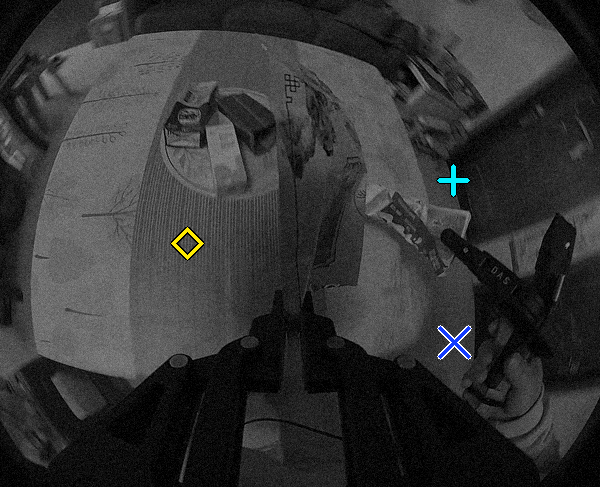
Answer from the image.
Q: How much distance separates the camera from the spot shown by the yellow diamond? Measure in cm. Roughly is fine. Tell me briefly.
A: Around 26 cm.
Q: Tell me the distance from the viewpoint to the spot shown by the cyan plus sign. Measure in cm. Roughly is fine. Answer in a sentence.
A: The depth is 174 cm.
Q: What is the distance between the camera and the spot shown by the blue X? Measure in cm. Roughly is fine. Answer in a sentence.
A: It's about 126 cm away.
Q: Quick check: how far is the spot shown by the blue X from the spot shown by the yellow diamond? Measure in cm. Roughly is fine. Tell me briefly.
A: Close to 181 cm.
